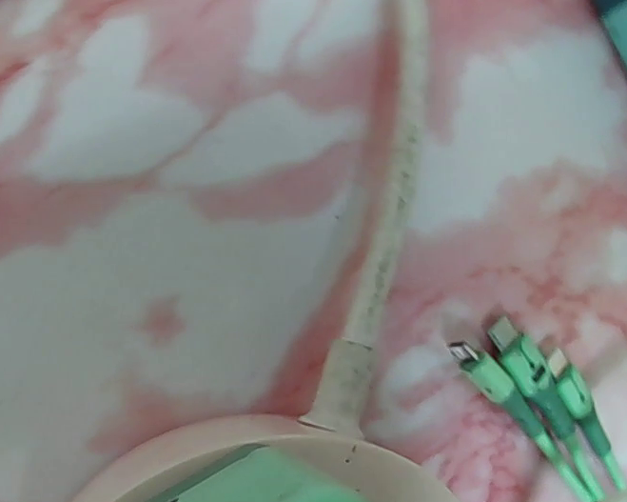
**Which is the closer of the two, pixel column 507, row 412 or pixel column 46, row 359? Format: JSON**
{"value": "pixel column 46, row 359"}

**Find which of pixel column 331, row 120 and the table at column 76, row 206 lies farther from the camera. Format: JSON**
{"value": "pixel column 331, row 120"}

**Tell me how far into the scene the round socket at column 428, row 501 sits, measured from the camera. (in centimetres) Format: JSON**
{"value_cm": 11.8}

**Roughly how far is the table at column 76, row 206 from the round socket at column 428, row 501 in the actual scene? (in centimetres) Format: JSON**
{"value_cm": 9.6}

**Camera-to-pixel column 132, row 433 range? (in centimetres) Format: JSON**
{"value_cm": 13.0}

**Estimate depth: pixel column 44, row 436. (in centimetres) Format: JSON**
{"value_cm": 12.4}

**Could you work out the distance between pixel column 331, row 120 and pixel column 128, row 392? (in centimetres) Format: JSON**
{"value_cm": 7.9}

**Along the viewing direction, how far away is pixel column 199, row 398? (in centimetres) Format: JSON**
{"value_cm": 13.6}

